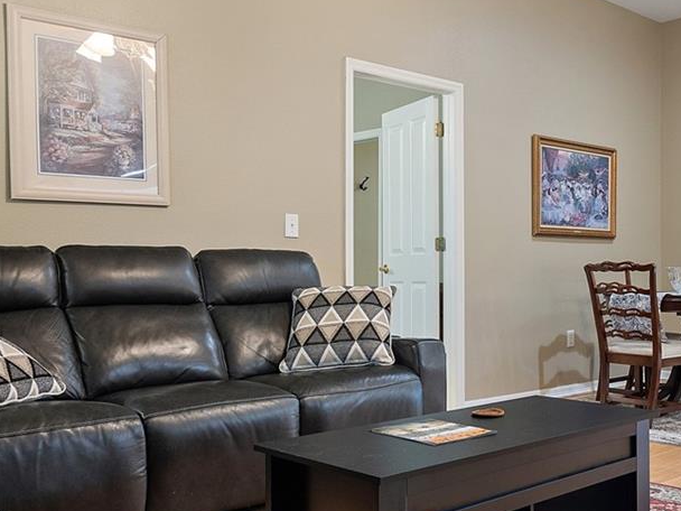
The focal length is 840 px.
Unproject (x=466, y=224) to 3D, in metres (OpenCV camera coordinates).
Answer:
(0.80, -0.19, 5.12)

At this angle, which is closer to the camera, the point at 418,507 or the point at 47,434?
the point at 418,507

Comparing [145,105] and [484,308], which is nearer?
[145,105]

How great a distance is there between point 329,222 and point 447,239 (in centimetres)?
89

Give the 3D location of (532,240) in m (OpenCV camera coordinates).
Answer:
(1.31, -0.10, 5.51)

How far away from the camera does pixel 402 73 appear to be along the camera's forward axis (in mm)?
4861

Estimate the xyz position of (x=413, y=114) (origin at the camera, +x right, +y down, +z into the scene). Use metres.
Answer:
(0.49, -0.89, 5.35)

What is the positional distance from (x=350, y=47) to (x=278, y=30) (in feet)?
1.44

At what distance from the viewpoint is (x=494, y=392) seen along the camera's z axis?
5.24m

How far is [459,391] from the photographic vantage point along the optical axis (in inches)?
199

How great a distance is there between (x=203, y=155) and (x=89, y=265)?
32.8 inches

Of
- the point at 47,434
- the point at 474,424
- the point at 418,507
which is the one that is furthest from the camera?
the point at 47,434

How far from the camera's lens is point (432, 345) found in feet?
12.4

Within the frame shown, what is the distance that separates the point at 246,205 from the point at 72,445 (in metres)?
1.77

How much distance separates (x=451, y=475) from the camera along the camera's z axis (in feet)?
6.11

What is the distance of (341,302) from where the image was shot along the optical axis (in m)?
3.86

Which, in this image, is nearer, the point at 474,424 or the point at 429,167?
the point at 474,424

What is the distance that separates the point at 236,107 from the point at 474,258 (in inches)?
69.1

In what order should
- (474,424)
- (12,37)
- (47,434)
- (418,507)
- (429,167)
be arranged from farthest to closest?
(429,167) > (12,37) > (47,434) > (474,424) > (418,507)

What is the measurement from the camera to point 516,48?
5.44 metres

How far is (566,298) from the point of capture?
571 centimetres

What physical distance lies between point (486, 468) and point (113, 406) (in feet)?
4.82

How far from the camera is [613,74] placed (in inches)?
239
